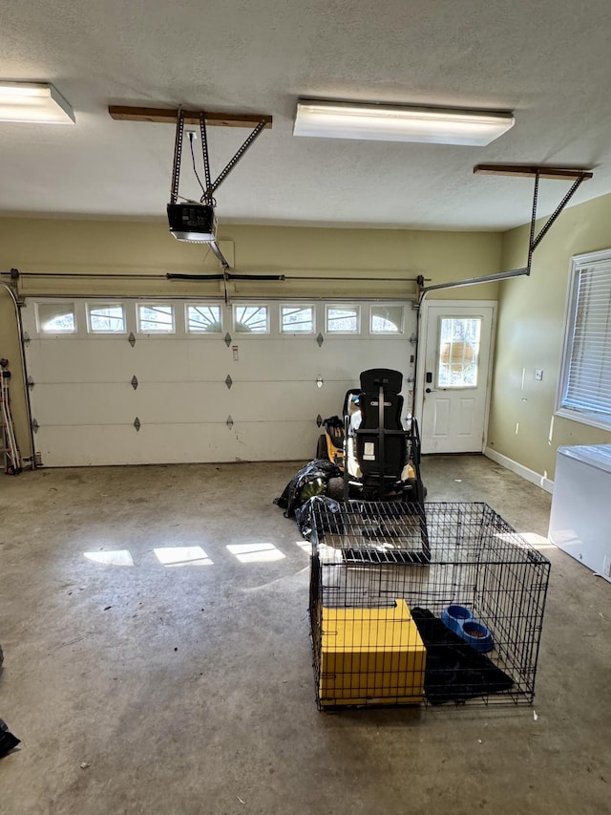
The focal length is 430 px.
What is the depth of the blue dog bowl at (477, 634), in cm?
221.9
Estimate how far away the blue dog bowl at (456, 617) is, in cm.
235.2
